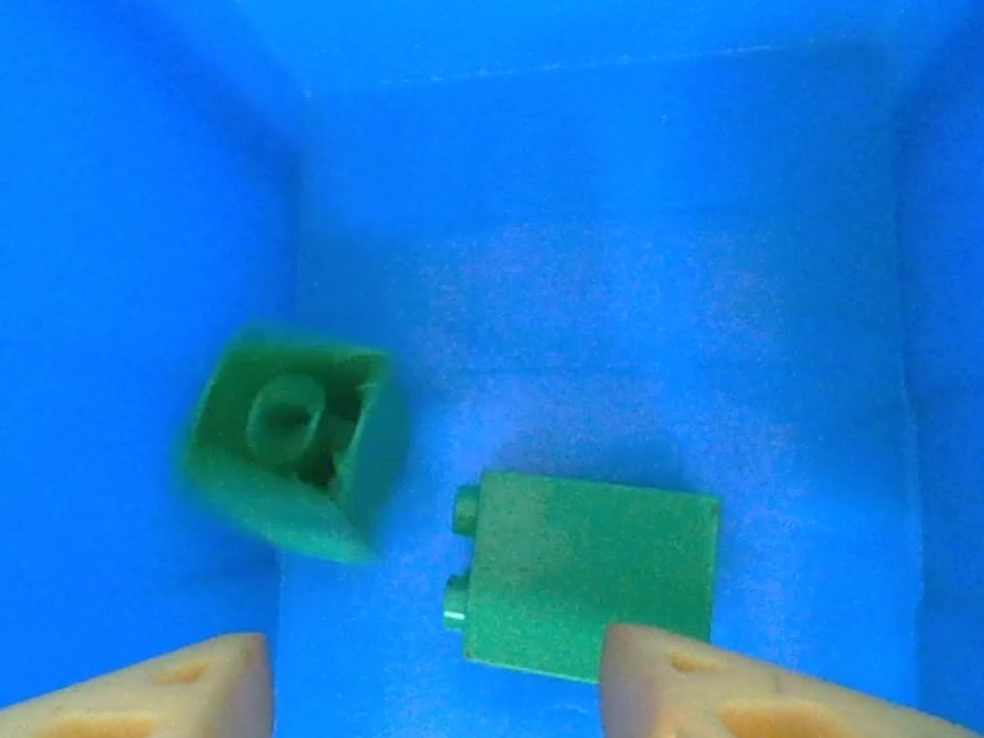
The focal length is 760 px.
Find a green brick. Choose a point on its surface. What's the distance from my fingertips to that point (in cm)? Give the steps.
Where the fingertips would meet: pixel (438, 666), depth ≈ 9.3 cm
Green brick: pixel (575, 558), depth ≈ 12.2 cm
Ahead = object depth − fingertip depth = 12.2 − 9.3 = 2.9 cm
Right of the fingertips ≈ 2.2 cm
Down from the fingertips ≈ -0.7 cm
Straight-line distance = √(ahead² + right² + down²) = √(2.9² + 2.2² + (-0.7)²) = 3.7 cm
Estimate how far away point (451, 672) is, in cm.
15.6
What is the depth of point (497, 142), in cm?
16.7
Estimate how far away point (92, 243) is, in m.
0.111
